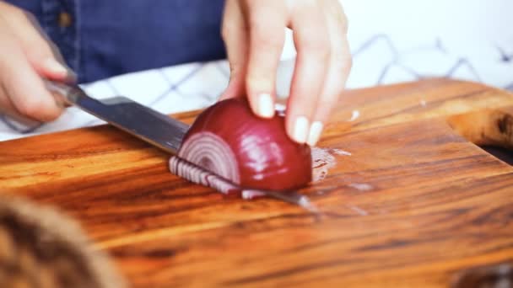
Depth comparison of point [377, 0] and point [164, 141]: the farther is point [377, 0].
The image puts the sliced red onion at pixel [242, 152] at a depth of 54 centimetres.
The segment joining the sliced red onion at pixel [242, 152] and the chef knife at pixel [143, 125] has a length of 10 centimetres.
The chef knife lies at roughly 61 centimetres from the camera.
